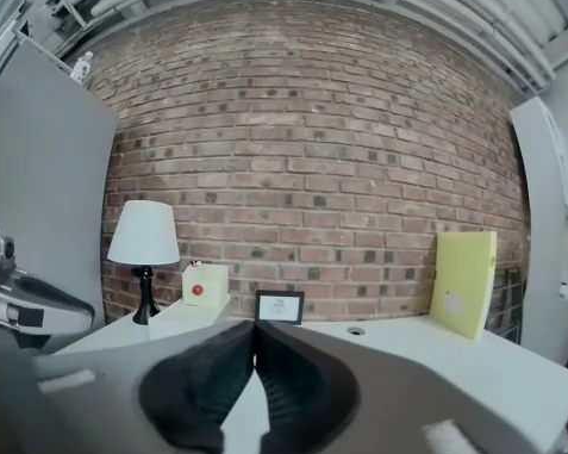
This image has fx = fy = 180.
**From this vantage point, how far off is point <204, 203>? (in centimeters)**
Around 56.2 centimeters.

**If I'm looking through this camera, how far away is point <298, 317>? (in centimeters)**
Roughly 53.9 centimeters.

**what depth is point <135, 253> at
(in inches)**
It's 13.8 inches away.

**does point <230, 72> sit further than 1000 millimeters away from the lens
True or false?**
false

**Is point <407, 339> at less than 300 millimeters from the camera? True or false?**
false

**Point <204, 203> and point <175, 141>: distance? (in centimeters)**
roughly 27.7 centimeters

